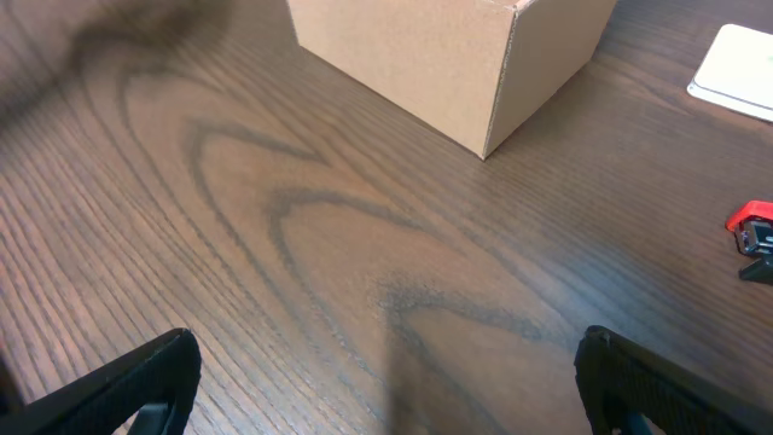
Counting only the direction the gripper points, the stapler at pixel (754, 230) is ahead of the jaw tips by 10.5cm.
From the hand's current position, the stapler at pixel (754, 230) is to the right.
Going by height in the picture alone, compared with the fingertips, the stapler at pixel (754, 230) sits higher.
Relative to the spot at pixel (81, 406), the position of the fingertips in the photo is higher.
